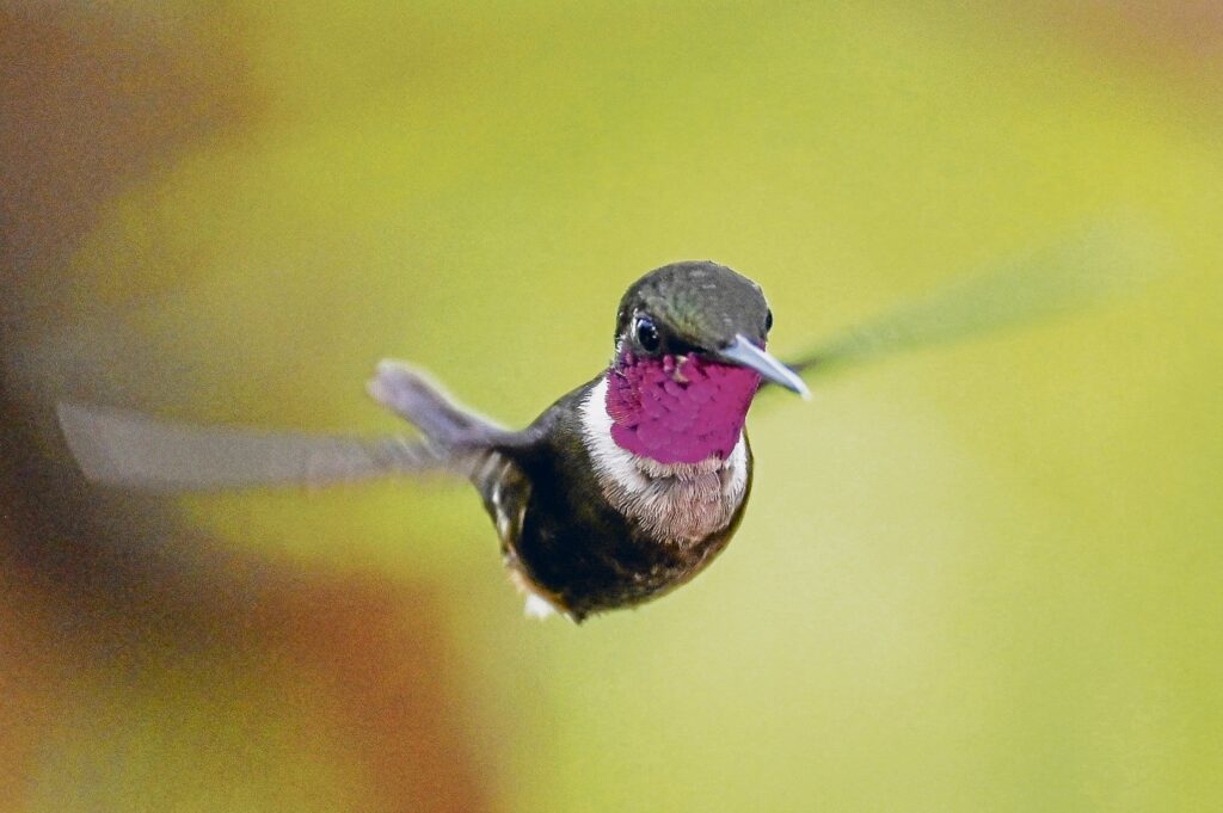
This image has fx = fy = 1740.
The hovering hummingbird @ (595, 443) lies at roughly 145mm from the camera.
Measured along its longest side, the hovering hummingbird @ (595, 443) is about 82mm.
